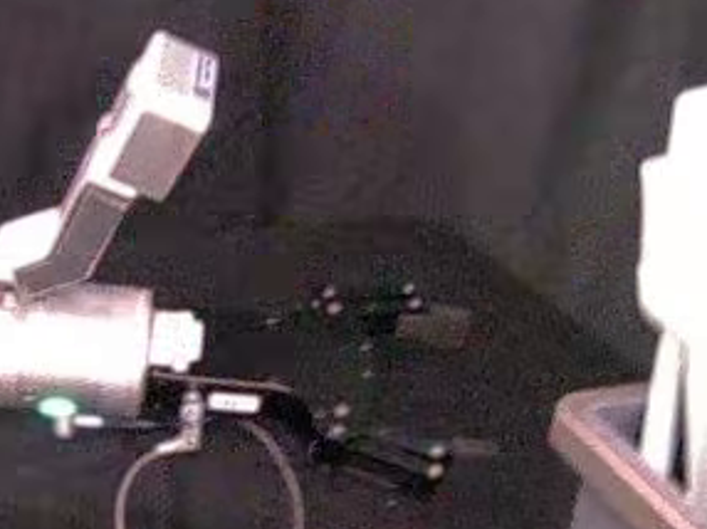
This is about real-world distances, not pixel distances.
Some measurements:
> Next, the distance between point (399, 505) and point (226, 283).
About 0.301 metres apart.
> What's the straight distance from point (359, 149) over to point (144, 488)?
They're about 0.449 metres apart.
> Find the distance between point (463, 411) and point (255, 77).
Best guess: 0.341 metres.
